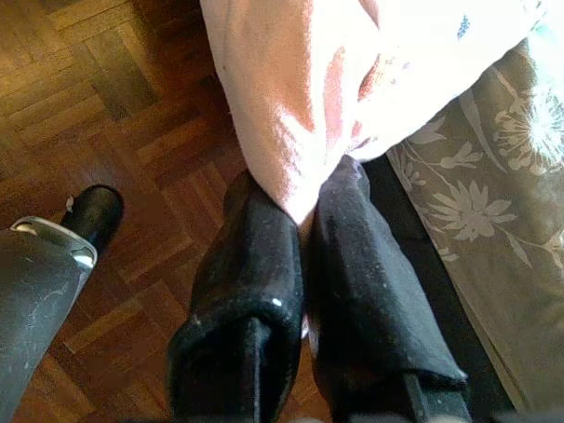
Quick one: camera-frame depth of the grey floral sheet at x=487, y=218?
451 mm.
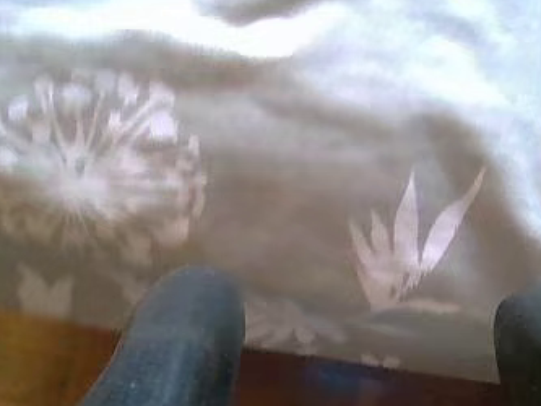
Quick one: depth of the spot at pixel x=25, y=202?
263 mm.
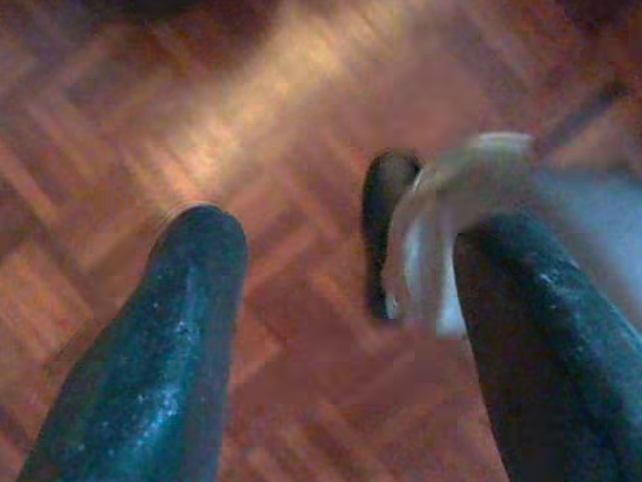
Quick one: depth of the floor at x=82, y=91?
611 mm.
